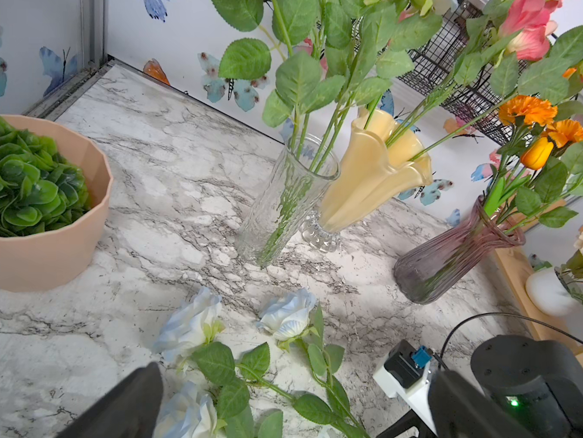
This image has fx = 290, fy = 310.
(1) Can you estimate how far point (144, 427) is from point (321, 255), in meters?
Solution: 0.460m
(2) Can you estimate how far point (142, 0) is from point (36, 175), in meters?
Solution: 0.441m
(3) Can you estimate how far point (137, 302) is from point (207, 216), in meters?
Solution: 0.162m
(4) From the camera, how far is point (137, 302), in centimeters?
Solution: 35.3cm
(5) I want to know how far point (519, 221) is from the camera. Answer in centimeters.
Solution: 51.1cm
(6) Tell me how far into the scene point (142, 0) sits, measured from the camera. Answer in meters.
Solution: 0.534m
